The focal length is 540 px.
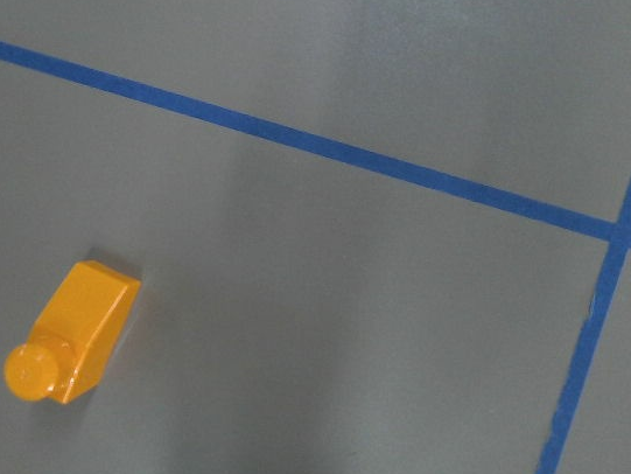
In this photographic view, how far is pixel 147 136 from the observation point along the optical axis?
296mm

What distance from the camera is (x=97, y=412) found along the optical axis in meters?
0.301

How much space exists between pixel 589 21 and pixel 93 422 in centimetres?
34.5

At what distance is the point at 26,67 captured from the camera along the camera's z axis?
0.299 metres

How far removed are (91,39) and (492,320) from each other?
0.883 ft

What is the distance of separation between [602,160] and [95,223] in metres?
0.275

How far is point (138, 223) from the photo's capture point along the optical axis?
0.977 feet

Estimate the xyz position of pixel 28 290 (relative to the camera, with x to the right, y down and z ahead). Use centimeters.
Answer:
(-16.3, 3.0, 30.1)

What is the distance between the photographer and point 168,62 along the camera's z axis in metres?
0.295

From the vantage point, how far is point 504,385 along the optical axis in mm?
290

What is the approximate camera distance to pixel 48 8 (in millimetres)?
298

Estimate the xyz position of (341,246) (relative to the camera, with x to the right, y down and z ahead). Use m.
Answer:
(0.014, 0.005, 0.293)

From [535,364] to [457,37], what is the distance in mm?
178

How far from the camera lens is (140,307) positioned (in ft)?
0.979

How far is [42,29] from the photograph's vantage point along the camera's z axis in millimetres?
298

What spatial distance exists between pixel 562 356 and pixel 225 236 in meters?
0.190

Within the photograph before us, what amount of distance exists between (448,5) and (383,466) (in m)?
0.249

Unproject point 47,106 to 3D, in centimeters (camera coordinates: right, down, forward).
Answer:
(-15.2, -7.4, 29.9)
